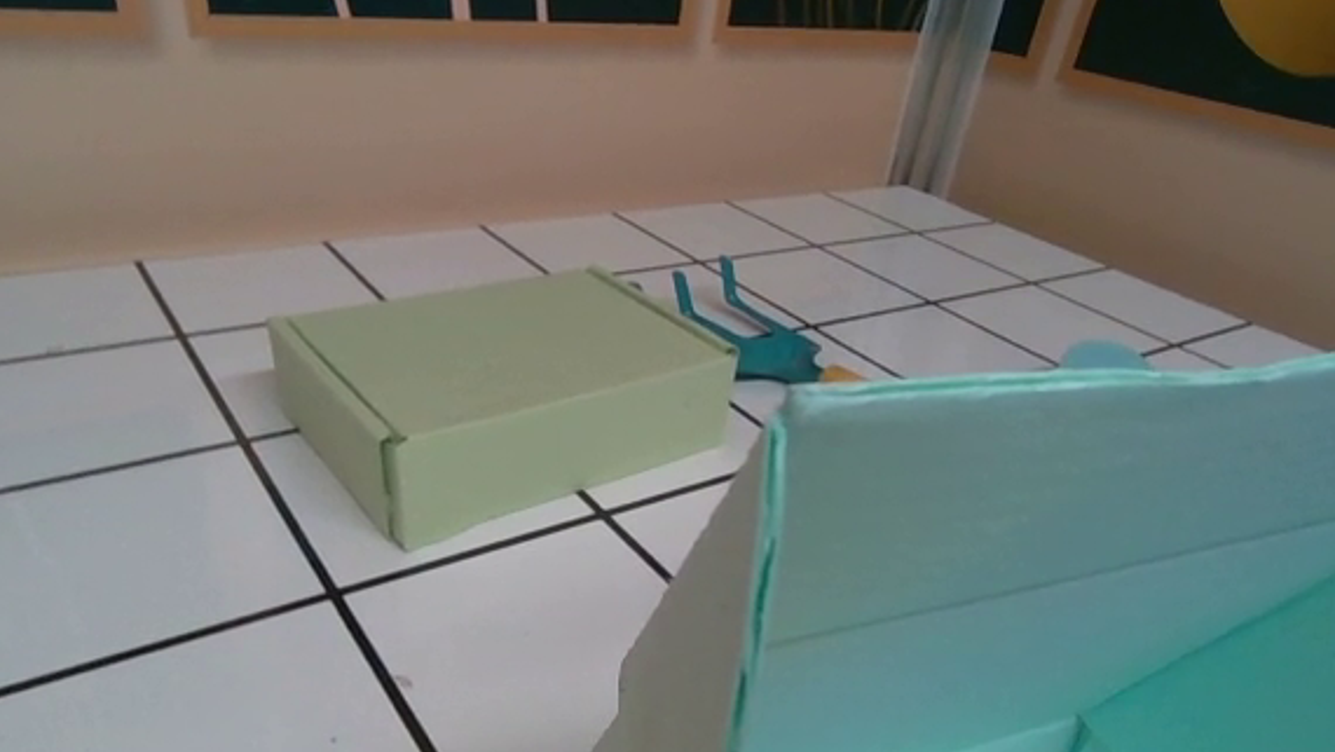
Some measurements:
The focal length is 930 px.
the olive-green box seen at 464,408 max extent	0.16 m
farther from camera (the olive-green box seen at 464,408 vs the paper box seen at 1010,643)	the olive-green box
